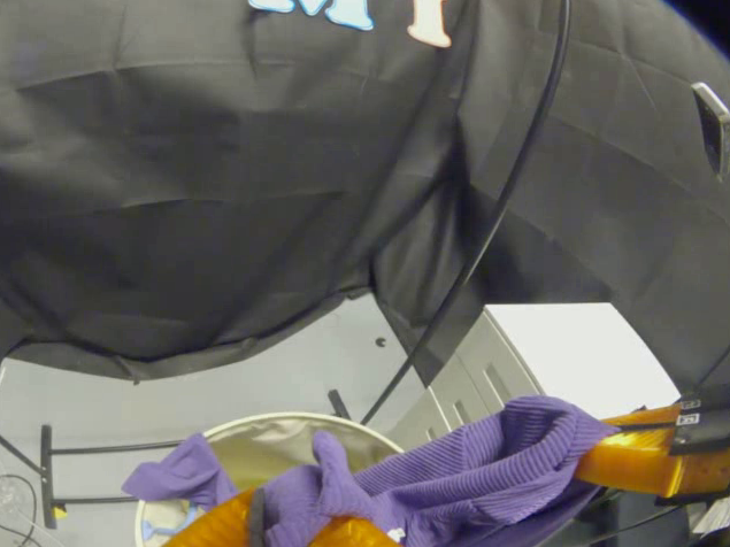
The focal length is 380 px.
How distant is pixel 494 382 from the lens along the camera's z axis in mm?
604

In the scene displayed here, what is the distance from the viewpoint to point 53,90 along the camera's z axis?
44.4 cm

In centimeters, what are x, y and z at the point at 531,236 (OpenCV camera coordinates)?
(55.9, -14.7, 112.3)

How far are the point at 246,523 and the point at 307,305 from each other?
3.323 ft

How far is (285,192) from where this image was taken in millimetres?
813

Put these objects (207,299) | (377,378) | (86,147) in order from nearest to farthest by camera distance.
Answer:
1. (86,147)
2. (207,299)
3. (377,378)

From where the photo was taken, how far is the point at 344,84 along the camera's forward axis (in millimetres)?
712

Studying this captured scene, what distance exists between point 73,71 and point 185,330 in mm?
844

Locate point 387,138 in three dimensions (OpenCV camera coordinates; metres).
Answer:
(0.072, -0.370, 0.841)

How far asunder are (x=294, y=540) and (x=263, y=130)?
779mm

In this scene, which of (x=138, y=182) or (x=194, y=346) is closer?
(x=138, y=182)

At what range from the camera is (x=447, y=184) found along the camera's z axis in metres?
1.108

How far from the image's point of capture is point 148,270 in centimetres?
78.2

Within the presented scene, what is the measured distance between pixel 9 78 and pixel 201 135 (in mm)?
473

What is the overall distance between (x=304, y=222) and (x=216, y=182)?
0.247m

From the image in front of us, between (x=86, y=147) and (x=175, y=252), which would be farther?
(x=175, y=252)

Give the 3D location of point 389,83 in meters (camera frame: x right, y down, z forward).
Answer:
(0.087, -0.499, 0.752)

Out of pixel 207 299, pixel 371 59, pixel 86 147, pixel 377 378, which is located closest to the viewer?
pixel 86 147

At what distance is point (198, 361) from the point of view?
1.004 m

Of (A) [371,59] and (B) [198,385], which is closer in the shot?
(A) [371,59]

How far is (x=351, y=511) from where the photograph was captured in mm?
109

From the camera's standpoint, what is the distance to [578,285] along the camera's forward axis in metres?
0.972

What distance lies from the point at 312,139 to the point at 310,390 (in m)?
0.830
